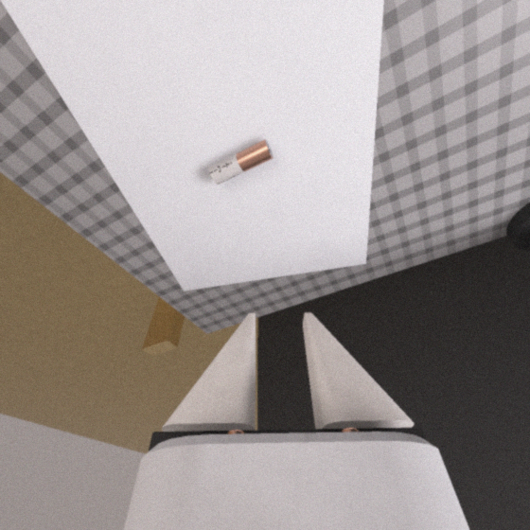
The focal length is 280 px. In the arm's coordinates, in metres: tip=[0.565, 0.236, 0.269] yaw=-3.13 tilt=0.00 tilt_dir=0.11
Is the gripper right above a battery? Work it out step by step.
Battery: at (241, 162)
Where the gripper would land: (268, 137)
Error right in the picture ≈ -0.028 m
Error up in the picture ≈ -0.018 m
Picture right, in the arm's axes = (cos(yaw), sin(yaw)) = (cos(-3.13), sin(-3.13)) = (-1.000, -0.012)
Picture up, in the arm's axes = (-sin(yaw), cos(yaw)) = (0.012, -1.000)
Move = error right · picture right + error up · picture up = -0.028 · (-1.000, -0.012) + (-0.018) · (0.012, -1.000) = (0.028, 0.018) m
Goal = tip + move = (0.565, 0.236) + (0.028, 0.018) = (0.593, 0.254) m
Distance to move = √(0.028² + 0.018²) = 0.033 m
Lined up (within 0.02 m)? 0.033 ≥ 0.02, so no
